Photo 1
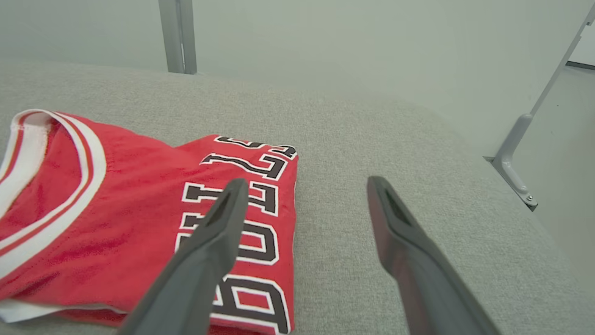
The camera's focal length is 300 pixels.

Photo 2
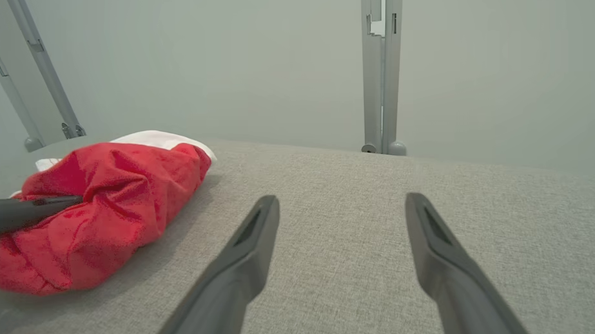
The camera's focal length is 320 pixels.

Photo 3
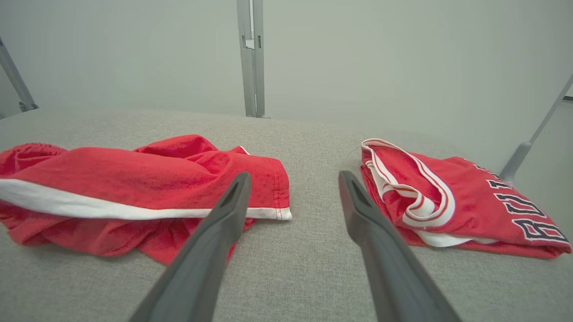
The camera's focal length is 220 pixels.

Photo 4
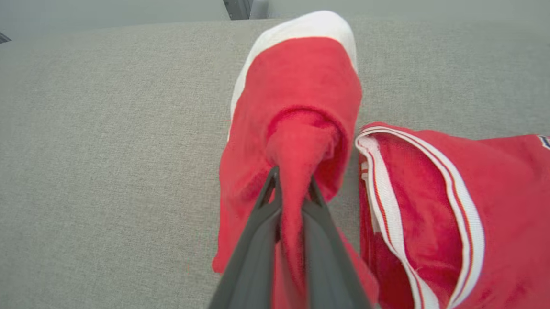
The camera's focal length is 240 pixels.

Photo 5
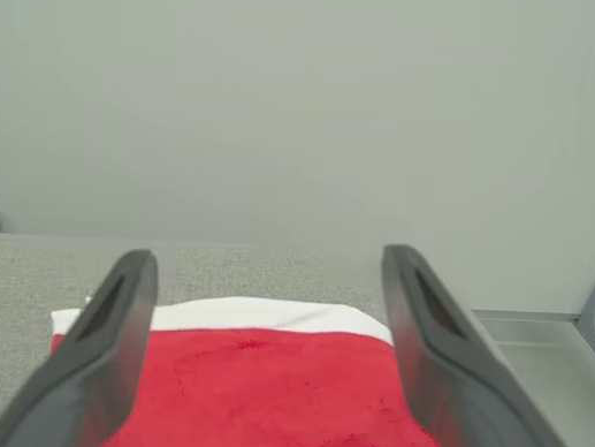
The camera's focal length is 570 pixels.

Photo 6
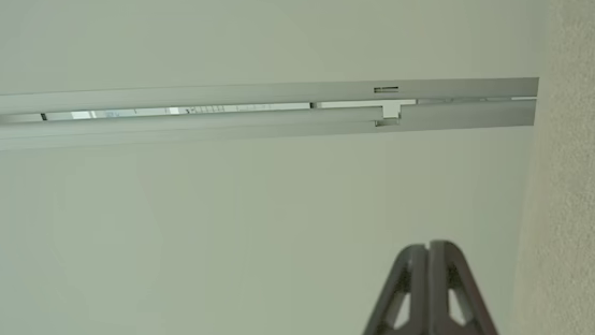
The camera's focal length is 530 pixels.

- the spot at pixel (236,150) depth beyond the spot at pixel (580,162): 21.4 inches
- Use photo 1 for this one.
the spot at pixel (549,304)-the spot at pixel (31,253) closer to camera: the spot at pixel (31,253)
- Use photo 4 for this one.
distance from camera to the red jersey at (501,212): 6.5 inches
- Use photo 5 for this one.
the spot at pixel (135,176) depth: 28.7 inches
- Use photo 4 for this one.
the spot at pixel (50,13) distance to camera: 29.5 inches
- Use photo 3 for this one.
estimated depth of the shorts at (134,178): 7.5 inches
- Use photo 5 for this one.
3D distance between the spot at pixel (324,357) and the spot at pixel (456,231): 25.3 inches
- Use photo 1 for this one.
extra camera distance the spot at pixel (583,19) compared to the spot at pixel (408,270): 24.4 inches
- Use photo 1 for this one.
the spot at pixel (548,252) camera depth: 10.5 inches
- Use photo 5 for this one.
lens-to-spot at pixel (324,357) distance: 9.2 inches
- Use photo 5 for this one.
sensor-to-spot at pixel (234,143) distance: 28.5 inches
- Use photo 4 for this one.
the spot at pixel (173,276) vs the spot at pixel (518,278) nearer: the spot at pixel (518,278)
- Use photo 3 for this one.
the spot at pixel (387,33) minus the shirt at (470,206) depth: 15.7 inches
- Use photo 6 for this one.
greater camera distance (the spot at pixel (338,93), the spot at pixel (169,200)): the spot at pixel (169,200)
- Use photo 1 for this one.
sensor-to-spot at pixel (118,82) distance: 15.6 inches
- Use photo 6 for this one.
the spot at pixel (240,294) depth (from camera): 38.1 inches
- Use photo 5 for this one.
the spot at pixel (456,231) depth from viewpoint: 32.9 inches
